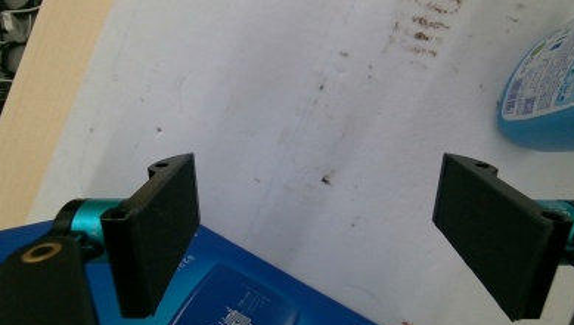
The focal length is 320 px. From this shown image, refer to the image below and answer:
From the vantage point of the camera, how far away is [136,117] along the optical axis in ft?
0.959

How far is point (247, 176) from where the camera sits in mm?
275

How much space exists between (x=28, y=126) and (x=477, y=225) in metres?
0.409

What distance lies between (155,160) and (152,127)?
2.9 centimetres

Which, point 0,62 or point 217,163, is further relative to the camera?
point 0,62

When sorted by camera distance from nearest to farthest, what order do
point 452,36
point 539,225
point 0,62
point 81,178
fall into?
point 539,225 → point 452,36 → point 81,178 → point 0,62

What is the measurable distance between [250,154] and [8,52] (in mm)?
1303

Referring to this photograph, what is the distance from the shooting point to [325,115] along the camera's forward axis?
263 millimetres

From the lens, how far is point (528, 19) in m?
0.237

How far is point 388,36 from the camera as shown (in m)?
0.254

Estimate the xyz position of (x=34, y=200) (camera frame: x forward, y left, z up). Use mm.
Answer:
(315, 249, -37)

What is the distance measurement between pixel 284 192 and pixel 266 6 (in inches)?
6.18

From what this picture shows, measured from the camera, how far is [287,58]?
268mm

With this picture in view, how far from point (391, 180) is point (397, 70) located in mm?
88

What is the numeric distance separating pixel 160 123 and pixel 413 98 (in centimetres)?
21.7

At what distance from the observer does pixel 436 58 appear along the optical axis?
0.248 metres

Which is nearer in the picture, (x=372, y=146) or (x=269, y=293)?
(x=269, y=293)

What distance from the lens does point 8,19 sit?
1106 mm

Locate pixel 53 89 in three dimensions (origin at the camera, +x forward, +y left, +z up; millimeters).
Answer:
(327, 238, 75)

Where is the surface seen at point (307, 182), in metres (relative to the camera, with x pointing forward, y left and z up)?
(0.266, -0.017, -0.017)

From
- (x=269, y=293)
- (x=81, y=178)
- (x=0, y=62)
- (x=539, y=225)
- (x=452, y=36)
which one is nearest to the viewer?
(x=539, y=225)

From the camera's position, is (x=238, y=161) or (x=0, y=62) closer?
(x=238, y=161)

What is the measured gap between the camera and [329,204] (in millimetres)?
264
